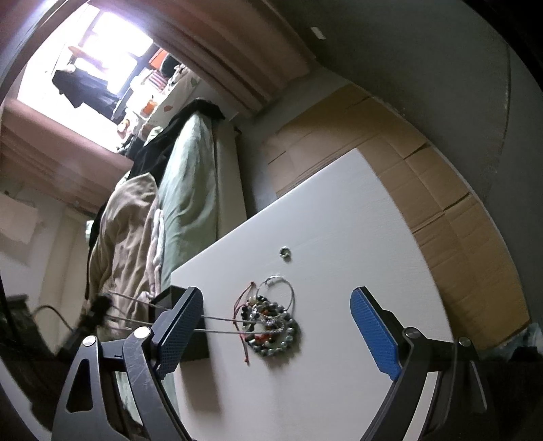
Which is farther away in this picture, the spot at pixel x=133, y=241 or the spot at pixel x=342, y=125?
Answer:
the spot at pixel x=342, y=125
Give the range difference of the spot at pixel x=342, y=227 relative to the spot at pixel x=180, y=315.
Answer:
129 millimetres
Work out how much farther the spot at pixel x=137, y=98 lies from the camera than the spot at pixel x=341, y=204 does.
Answer:
1118 millimetres
How far is the spot at pixel x=133, y=241 to the spot at pixel x=307, y=242?
Answer:
572 millimetres
How far is the spot at pixel x=307, y=242 from me, looking through this camera?
Answer:
239 millimetres
How far apart are the spot at pixel x=342, y=125 and the spot at pixel x=342, y=227 in real space, point to point?
Answer:
860 millimetres
So how far is the spot at pixel x=137, y=98 from the spot at pixel x=180, y=315?
Answer:
2206 millimetres
